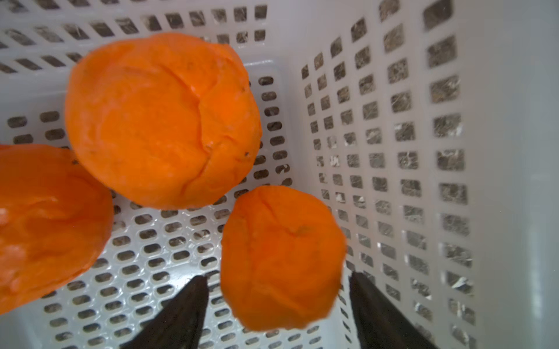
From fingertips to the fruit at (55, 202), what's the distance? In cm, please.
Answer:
Roughly 9.8 centimetres
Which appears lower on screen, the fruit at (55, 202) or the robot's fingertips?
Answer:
The robot's fingertips
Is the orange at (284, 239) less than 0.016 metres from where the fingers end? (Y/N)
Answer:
N
